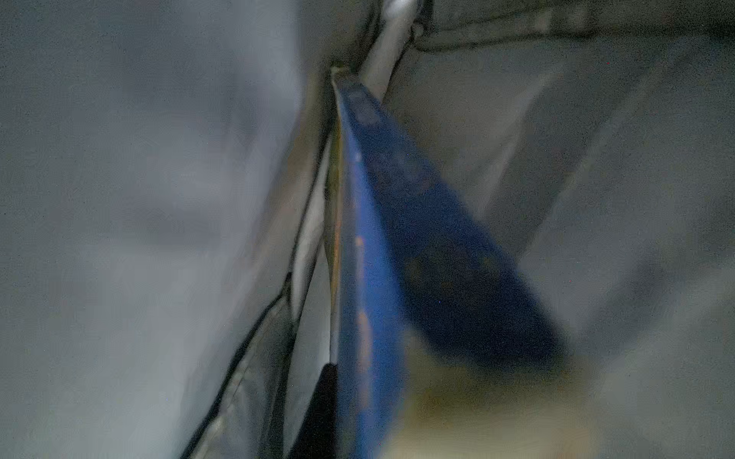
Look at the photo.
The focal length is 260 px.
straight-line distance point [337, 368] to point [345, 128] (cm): 7
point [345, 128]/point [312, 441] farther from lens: point [345, 128]
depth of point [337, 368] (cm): 7
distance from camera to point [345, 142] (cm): 8
